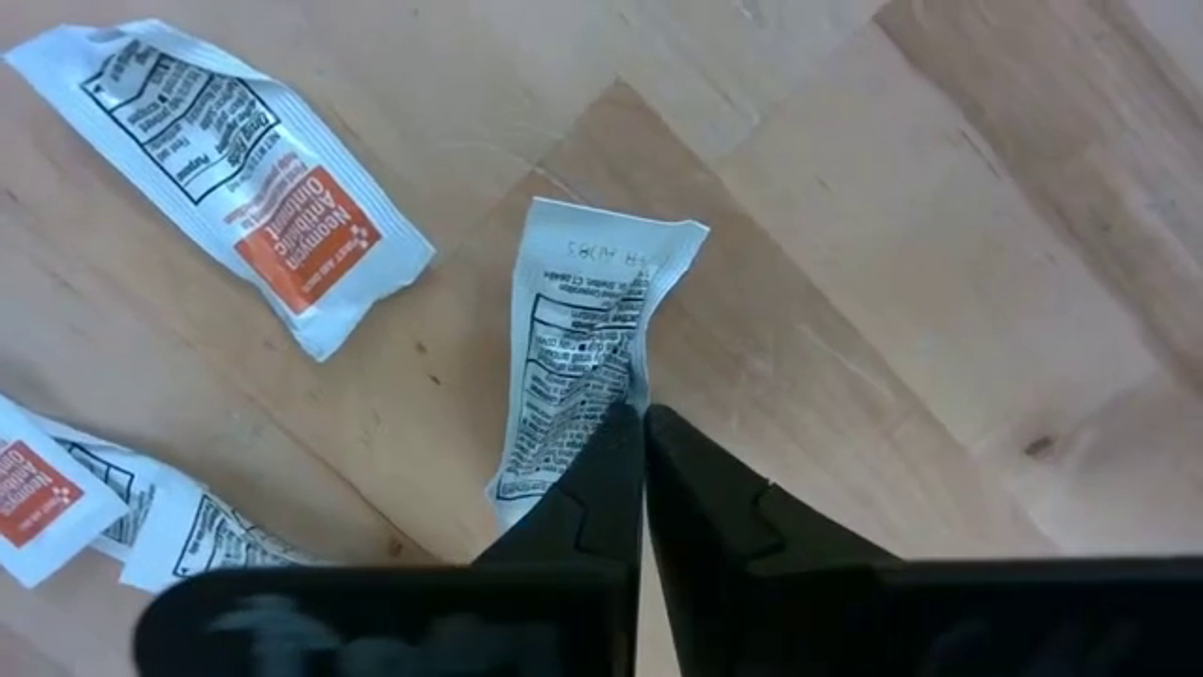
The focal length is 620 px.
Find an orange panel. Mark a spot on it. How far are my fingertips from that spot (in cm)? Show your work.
Where the fingertips would meet: at (658, 442), depth: about 10.9 cm
Orange panel: at (311, 239), depth: about 8.1 cm
Ahead = object depth - fingertip depth = 8.1 - 10.9 = -2.8 cm
Right of the fingertips: about -4.9 cm
Down from the fingertips: about -3.1 cm
Total distance = sqrt(ahead^2 + right^2 + down^2) = sqrt((-2.8)^2 + (-4.9)^2 + (-3.1)^2) = 6.4 cm
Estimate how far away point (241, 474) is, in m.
0.099
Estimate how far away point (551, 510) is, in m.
0.068
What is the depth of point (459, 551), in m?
0.103
